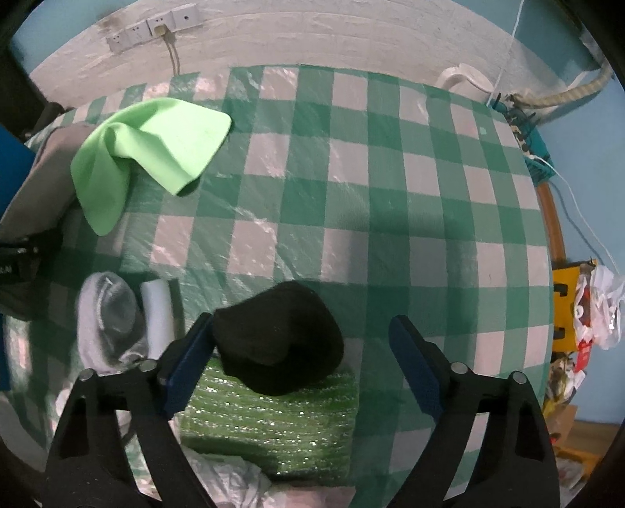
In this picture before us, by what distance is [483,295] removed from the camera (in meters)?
0.14

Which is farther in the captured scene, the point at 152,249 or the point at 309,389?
the point at 152,249

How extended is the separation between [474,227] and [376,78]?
152 mm

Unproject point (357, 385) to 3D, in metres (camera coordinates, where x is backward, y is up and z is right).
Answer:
(-0.128, -0.080, 0.033)

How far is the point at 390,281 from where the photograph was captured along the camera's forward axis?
14.9 cm

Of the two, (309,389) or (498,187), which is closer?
(309,389)

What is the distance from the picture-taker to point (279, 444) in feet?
0.35

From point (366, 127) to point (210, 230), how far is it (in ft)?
0.47

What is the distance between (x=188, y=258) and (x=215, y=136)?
9.3 cm

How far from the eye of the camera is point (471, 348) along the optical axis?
0.14m

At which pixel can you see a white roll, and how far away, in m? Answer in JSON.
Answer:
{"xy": [156, 312], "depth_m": 0.126}

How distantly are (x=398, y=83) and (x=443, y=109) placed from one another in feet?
0.17

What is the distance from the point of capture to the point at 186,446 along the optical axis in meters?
0.10

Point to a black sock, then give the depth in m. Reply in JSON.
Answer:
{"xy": [278, 340], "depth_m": 0.089}

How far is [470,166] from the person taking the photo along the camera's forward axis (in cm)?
16.5

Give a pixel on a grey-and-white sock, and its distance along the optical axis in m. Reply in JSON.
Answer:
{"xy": [109, 321], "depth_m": 0.098}

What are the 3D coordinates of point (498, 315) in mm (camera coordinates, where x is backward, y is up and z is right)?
(-137, -48, 153)

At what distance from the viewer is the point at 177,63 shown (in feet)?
1.71

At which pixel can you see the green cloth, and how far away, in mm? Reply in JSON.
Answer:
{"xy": [148, 152], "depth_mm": 137}

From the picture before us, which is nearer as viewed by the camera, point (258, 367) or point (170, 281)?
point (258, 367)

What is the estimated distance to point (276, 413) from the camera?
11.4 centimetres
